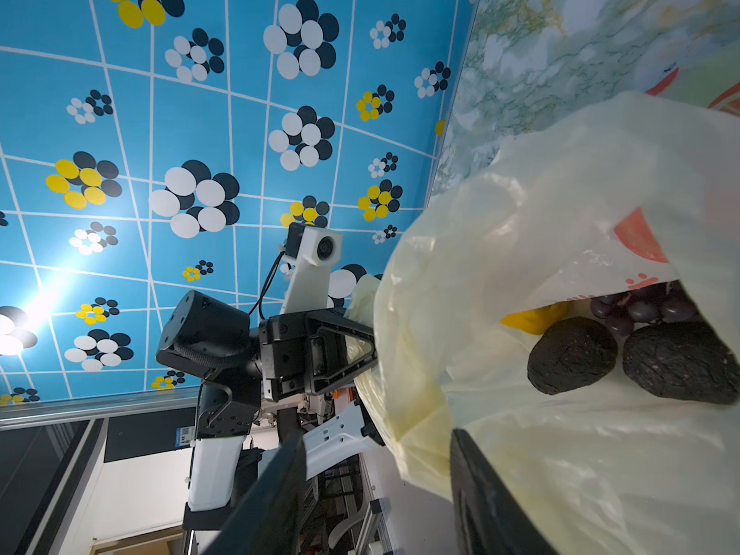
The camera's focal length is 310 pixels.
Going by depth from the camera, is the point at x=295, y=298 the nearer one relative to the point at x=261, y=519?
no

Tell me the distance from the viewpoint to the point at x=173, y=146. A rough figure will do.
516 mm

Is the point at x=326, y=90 in excess of 1200 mm from the lens?
no

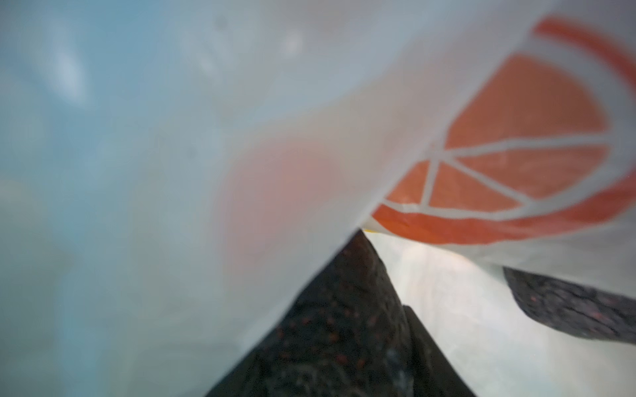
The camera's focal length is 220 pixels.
Going by depth from the camera, is the point at x=588, y=321 the nearer one relative to the point at x=430, y=376?
no

Tell me the distance from the viewpoint to the point at x=444, y=284. A rough figure will do.
188 mm

Is the point at x=472, y=280 in excess of 360 mm from the lens?
no

